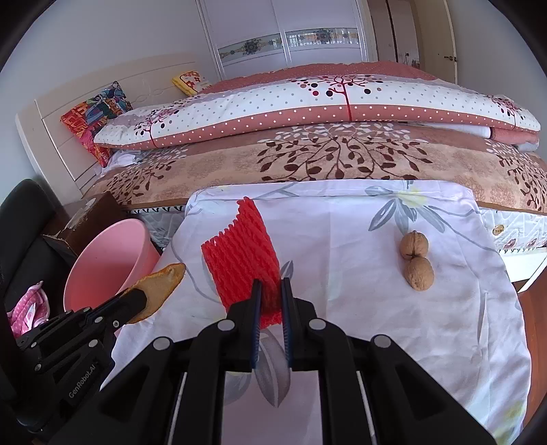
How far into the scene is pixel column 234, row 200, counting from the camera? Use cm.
around 34.5 cm

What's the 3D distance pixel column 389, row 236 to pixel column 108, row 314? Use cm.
around 29.8 cm

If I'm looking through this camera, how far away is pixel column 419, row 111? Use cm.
around 36.9 cm

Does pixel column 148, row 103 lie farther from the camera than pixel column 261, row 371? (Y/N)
Y

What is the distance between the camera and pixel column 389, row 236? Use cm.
around 23.6 cm

